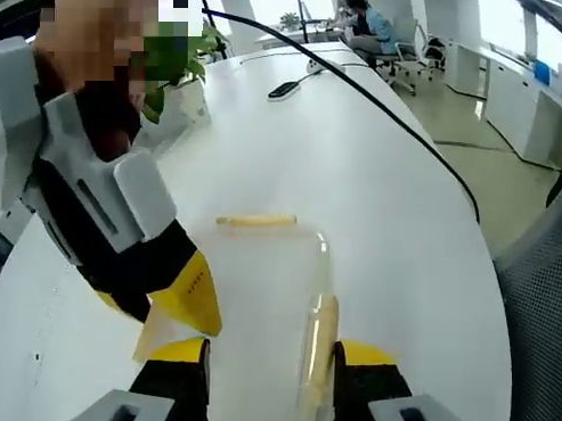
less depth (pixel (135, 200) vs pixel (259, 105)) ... Pixel (135, 200)
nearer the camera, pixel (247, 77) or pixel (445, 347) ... Pixel (445, 347)
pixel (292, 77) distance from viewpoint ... 27.1 inches
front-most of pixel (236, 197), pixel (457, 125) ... Pixel (236, 197)
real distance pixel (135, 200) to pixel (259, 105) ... 21.2 inches
